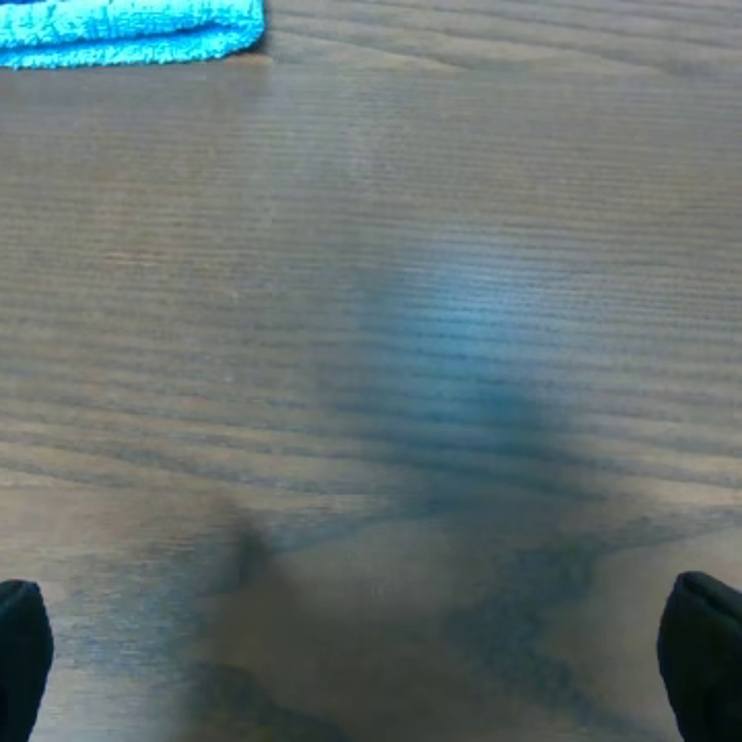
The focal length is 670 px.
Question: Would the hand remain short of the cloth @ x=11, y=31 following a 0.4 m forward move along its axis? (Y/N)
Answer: N

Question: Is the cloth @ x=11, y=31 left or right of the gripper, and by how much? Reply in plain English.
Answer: I'd say 0.125 m to the left.

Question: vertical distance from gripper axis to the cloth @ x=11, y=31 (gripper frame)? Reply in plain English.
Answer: Shift 0.077 m up to line up.

